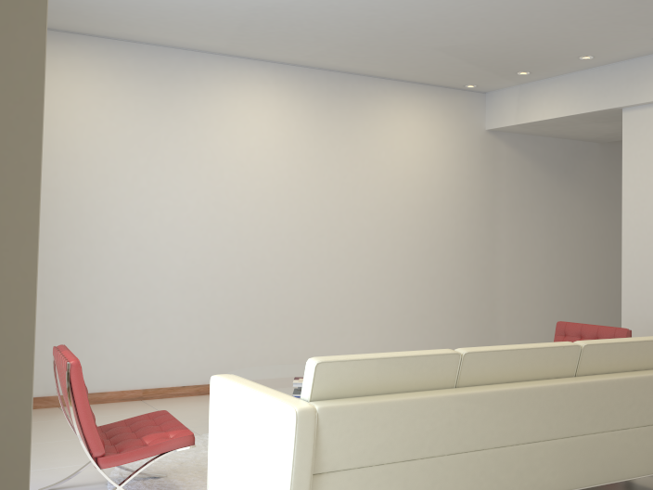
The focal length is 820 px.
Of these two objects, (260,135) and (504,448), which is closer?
(504,448)

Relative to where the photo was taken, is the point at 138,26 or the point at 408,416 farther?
the point at 138,26

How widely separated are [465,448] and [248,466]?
39.6 inches

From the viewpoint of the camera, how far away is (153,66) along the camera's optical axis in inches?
294

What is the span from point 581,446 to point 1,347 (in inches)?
138

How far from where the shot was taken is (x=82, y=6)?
6.34 metres

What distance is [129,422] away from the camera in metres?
4.88

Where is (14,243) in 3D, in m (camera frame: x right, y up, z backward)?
(-0.52, 0.00, -1.41)

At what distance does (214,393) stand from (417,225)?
5.03 meters

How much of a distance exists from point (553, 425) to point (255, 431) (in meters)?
1.51

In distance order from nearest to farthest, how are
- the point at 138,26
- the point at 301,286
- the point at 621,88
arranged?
1. the point at 138,26
2. the point at 621,88
3. the point at 301,286

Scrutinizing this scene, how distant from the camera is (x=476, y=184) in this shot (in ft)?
30.3

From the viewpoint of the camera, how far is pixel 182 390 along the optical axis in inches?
300

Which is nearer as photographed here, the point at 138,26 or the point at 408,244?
the point at 138,26

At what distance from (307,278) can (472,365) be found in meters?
4.43

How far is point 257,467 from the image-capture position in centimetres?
370

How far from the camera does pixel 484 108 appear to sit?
9303 mm

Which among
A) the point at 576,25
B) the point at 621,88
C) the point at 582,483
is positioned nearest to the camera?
the point at 582,483

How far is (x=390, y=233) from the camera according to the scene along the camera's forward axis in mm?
8692

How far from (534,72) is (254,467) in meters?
5.76

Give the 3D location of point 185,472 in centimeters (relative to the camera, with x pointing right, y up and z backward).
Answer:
(-85, -137, -509)

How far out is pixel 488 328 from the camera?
9349mm

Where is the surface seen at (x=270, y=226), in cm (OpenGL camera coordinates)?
(-54, 18, -803)
